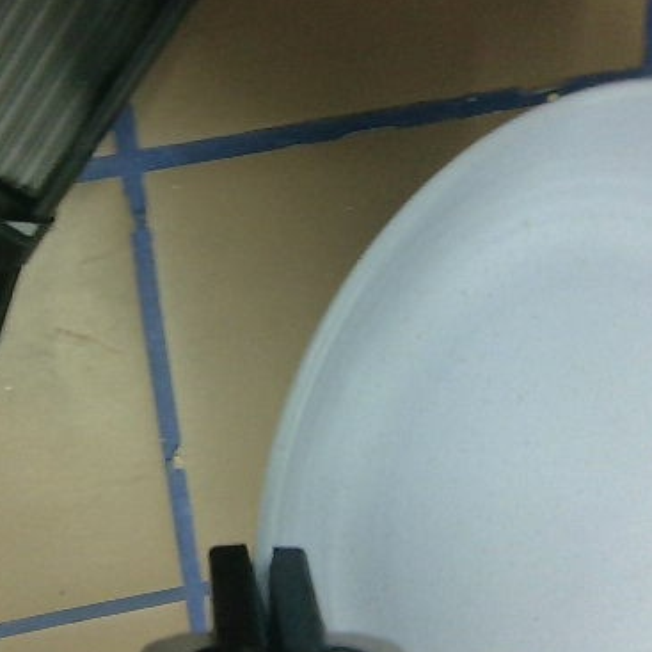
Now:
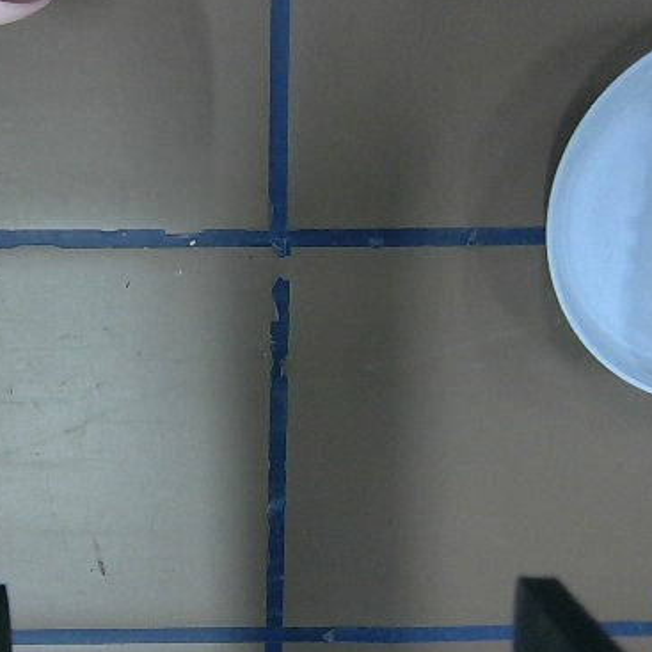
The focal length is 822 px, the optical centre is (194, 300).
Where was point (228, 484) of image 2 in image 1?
hidden
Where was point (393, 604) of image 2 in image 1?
out of view
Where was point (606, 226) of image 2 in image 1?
out of view
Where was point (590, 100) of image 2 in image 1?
out of view
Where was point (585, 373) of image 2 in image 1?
out of view
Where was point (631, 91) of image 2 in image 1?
out of view
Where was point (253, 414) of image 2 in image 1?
hidden
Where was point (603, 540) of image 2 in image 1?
out of view
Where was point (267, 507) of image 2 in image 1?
hidden
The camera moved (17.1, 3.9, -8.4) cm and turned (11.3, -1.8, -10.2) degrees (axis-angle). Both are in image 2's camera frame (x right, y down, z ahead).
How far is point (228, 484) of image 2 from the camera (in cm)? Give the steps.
In image 1: hidden, so can't triangulate
Depth ≈ 47.6 cm
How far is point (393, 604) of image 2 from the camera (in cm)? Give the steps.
In image 1: out of view, so can't triangulate
Depth ≈ 49.1 cm
